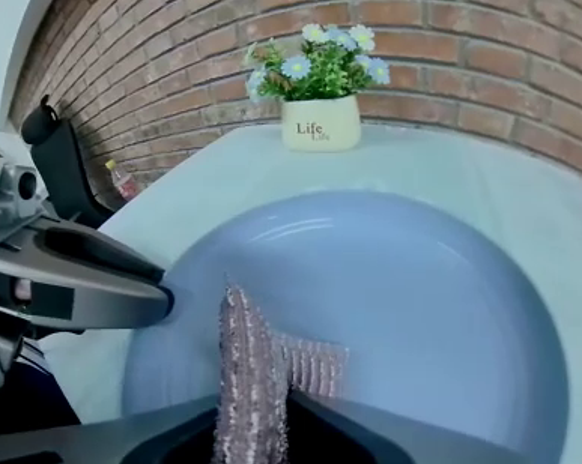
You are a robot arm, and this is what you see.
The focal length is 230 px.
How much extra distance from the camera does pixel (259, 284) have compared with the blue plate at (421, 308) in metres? 0.032m
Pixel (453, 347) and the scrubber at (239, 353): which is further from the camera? Pixel (453, 347)
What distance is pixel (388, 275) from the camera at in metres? 0.152m
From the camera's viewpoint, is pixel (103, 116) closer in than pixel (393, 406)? No
